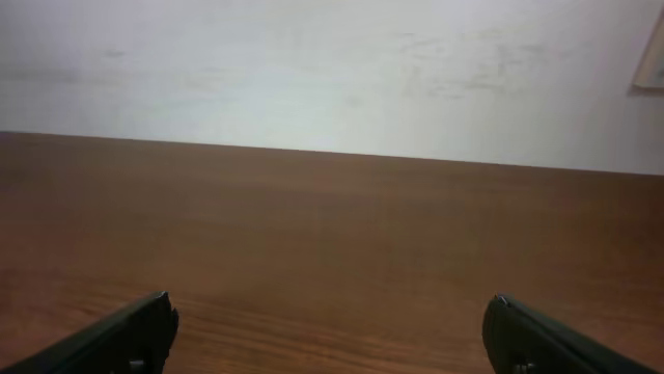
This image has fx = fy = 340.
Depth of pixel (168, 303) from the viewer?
About 3.7 inches.
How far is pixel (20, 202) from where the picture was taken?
About 19.2 inches.
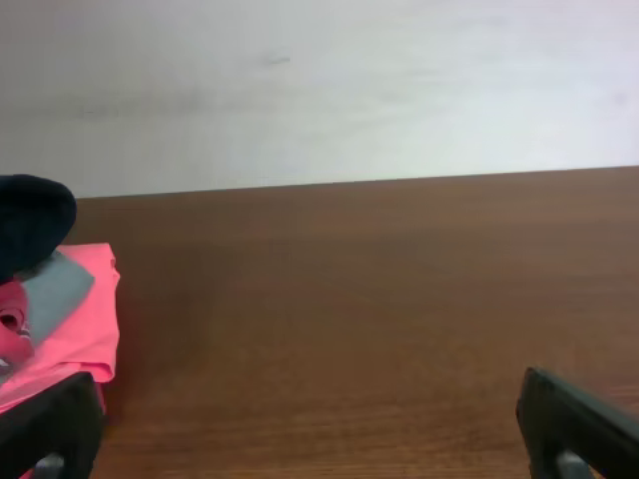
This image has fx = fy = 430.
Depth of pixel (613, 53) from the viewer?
About 22.0 inches.
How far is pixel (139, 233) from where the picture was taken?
About 20.9 inches.
